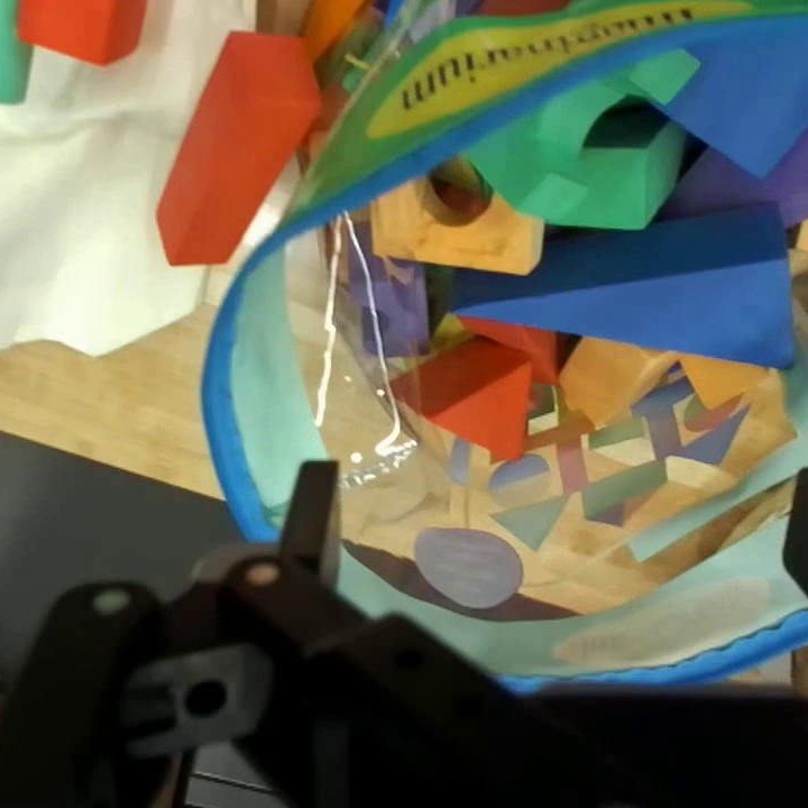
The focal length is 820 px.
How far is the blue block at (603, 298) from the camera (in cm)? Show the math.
True size ≈ 14.7 cm
Opposite edges: (452, 310), (789, 284)
Size in pixels = √((789 − 452)² + (310 − 284)²) = 338 px
Depth = focal length × true size / size in pixels = 820 × 14.7 / 338 = 35.7 cm
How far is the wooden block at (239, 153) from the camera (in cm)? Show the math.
True size ≈ 4.8 cm
Opposite edges: (188, 131), (280, 172)
Size in pixels = √((280 − 188)² + (172 − 131)²) = 101 px
Depth = focal length × true size / size in pixels = 820 × 4.8 / 101 = 39.0 cm
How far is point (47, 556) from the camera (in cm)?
217.0
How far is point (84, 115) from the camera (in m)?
0.423
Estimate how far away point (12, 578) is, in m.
2.223
